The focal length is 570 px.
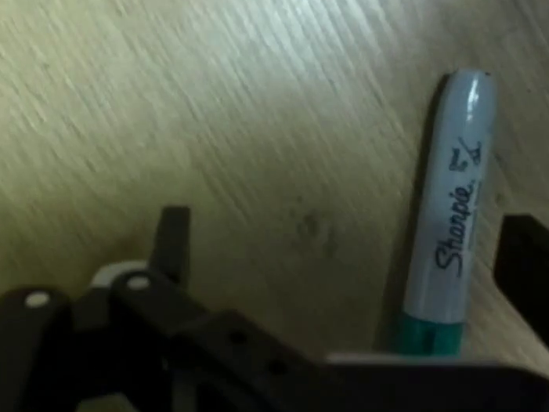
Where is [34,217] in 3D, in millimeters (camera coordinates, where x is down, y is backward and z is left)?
(4, -200, 86)

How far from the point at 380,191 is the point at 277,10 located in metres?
0.073

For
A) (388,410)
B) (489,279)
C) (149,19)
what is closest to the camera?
(388,410)

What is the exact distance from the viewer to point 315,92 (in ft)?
0.662

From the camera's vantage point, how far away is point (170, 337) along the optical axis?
0.313 feet

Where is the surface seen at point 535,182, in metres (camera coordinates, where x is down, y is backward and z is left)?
(-0.009, -0.215, -0.093)

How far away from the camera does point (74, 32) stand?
191 millimetres

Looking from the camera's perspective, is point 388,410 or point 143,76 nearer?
point 388,410

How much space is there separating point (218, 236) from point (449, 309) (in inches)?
3.29

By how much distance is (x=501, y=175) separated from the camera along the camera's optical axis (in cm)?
21.4

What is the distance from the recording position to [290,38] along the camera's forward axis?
0.649 ft

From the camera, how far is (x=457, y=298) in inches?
8.11

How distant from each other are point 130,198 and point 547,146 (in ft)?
0.491

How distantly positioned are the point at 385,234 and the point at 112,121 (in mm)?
106

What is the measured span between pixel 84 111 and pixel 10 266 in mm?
63

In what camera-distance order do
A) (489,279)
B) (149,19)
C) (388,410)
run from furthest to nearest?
(489,279)
(149,19)
(388,410)

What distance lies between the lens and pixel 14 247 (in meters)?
0.201

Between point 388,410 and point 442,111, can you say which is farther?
point 442,111

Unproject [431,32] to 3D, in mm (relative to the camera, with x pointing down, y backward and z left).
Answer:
(-60, -203, -54)

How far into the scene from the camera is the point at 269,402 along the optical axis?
80 mm

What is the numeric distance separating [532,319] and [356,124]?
0.286ft

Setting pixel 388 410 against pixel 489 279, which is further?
pixel 489 279

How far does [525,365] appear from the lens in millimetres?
226
